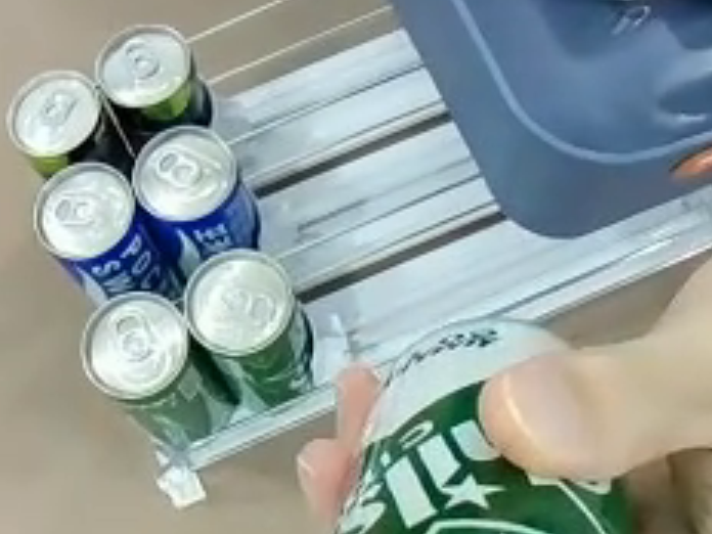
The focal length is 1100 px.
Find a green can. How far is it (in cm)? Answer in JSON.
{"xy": [136, 357], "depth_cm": 50.7}
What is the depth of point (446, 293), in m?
0.645
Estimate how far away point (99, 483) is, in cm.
63.9
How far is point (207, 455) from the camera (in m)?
0.627
